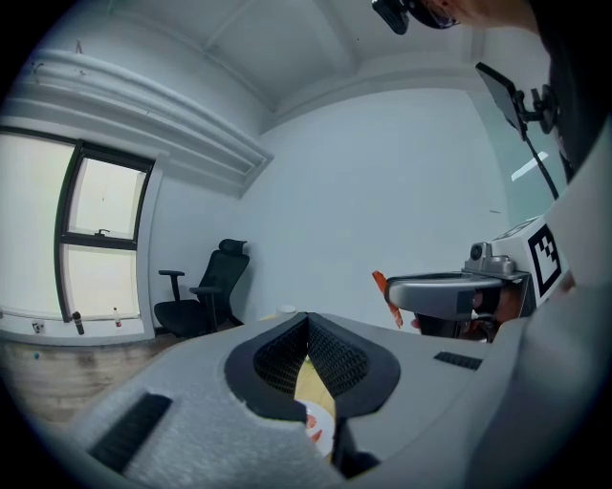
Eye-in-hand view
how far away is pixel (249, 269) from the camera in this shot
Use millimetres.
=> 1521
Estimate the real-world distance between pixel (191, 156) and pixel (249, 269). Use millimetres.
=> 1400
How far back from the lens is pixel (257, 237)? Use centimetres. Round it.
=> 148
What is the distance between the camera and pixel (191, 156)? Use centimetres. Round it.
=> 116
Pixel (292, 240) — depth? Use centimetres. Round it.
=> 124
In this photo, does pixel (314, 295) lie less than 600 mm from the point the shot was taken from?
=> no
